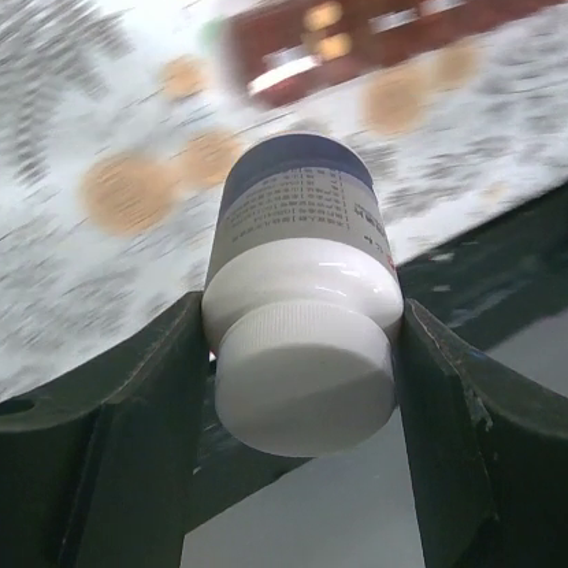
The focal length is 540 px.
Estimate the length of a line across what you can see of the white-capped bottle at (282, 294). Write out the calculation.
Actual size ≈ 4.6 cm
Edge pixels: (204, 294), (401, 294)
Size in the image = 401 - 204 = 197 px
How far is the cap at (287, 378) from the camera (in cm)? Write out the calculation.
Actual size ≈ 3.6 cm
Edge pixels: (216, 378), (392, 378)
Size in the image = 392 - 216 = 176 px
Depth = focal length * actual size / size in the image = 540 * 3.6 / 176 = 11.0 cm
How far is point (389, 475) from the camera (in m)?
0.460
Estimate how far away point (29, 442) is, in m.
0.053
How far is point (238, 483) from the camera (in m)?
0.369
